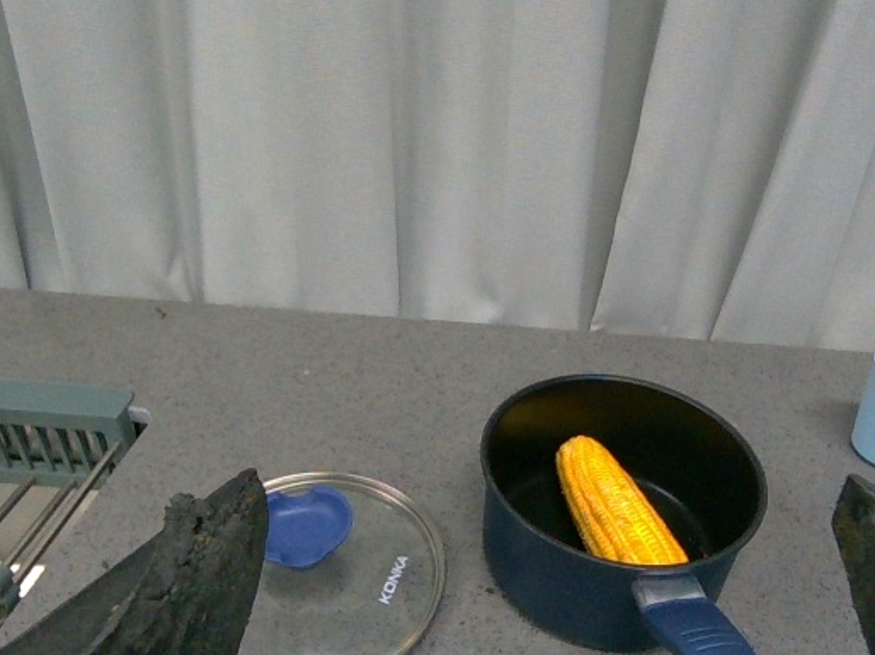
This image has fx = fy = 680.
### In this image, is the corn less than 0.5 m from the tips of the fingers? Answer yes or no.
yes

